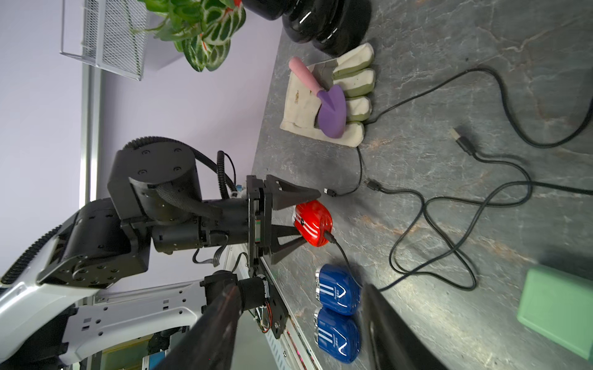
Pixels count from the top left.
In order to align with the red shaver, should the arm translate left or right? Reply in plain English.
To line up with the red shaver, the gripper must shift right.
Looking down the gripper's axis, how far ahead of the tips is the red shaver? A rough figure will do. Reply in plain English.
Along the tool axis, the red shaver sits beyond the tool tip by 0.15 m.
